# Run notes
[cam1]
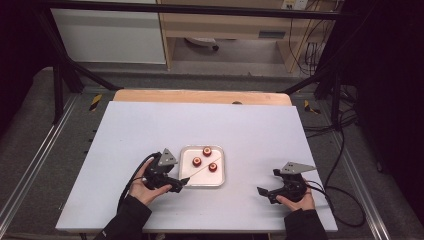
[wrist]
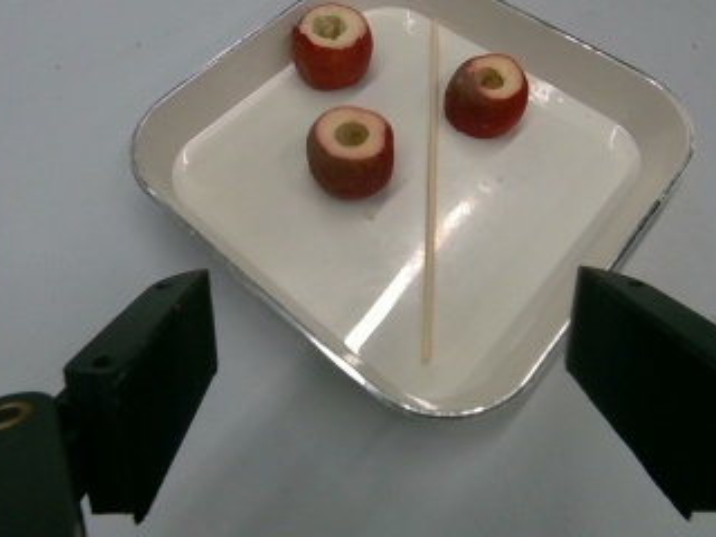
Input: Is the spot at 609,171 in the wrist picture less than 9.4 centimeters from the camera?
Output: No
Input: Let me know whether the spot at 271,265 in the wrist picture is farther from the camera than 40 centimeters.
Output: No
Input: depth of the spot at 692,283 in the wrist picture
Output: 16.1 centimeters
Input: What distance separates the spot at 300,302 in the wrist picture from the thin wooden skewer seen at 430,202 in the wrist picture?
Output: 5.7 centimeters
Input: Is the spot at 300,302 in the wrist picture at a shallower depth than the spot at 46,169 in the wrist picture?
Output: Yes
